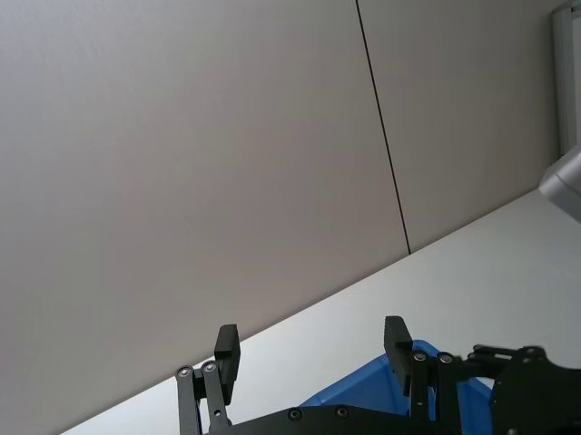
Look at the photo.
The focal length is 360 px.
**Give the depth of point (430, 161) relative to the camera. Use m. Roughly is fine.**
roughly 0.66 m

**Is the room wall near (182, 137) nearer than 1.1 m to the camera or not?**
yes

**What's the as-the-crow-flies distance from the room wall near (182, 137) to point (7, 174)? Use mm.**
roughly 206 mm

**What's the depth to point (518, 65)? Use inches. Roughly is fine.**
roughly 28 in

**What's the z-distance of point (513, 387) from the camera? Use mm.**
roughly 201 mm

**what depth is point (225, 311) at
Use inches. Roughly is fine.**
roughly 22 in

